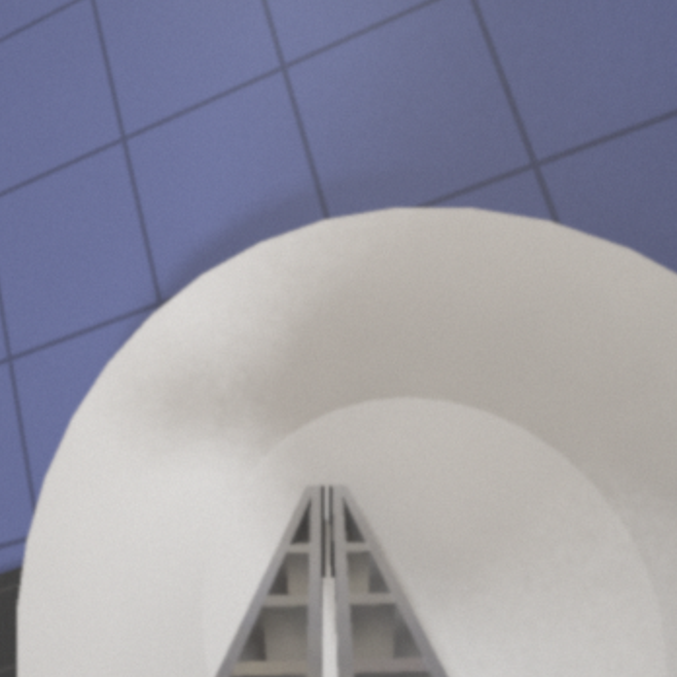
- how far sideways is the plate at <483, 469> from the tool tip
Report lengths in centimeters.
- Just about 2.8 centimeters to the right.
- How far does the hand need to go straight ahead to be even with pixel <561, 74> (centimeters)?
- I'd say 3.9 centimeters.
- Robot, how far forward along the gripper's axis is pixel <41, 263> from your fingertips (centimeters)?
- 5.5 centimeters more.
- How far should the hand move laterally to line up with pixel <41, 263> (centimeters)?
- Estimate: 7.0 centimeters to the left.
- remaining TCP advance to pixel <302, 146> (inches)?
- 1.9 inches ahead.
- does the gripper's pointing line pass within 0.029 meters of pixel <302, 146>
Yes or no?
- no
